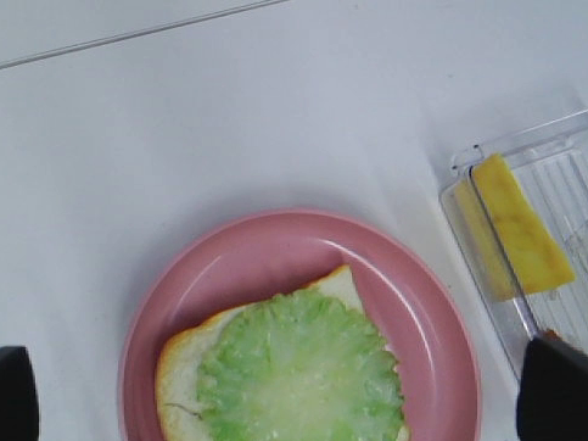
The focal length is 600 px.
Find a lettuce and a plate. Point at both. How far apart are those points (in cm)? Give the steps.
Lettuce: pixel (300, 392), depth ~ 34.0 cm
Plate: pixel (264, 254), depth ~ 37.1 cm
Difference across the image ~ 8.0 cm
Depth difference = 37.1 - 34.0 = 3.1 cm
Distance = sqrt(difference across the image**2 + depth difference**2) = sqrt(8.0**2 + 3.1**2) = 8.6 cm
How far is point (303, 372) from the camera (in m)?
0.34
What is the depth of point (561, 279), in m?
0.32
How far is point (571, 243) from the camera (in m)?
0.42
